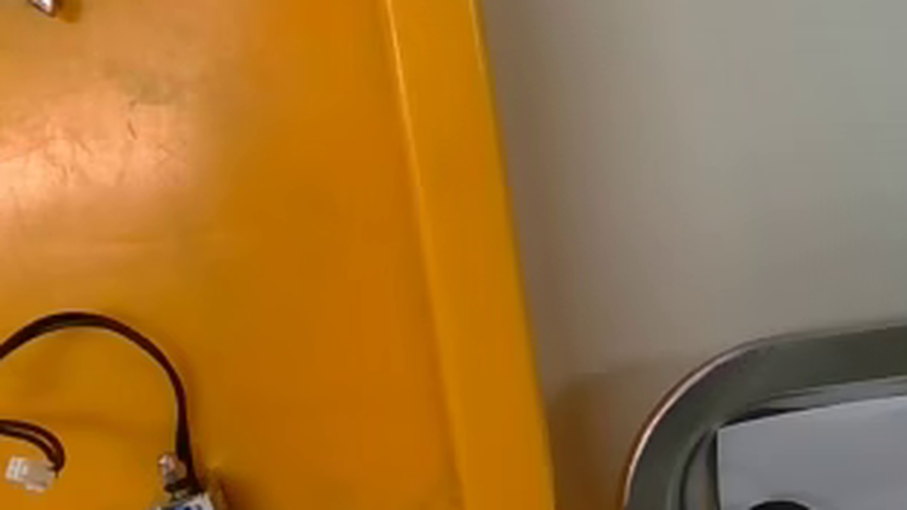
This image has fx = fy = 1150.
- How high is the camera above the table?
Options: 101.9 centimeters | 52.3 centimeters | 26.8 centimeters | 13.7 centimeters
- 26.8 centimeters
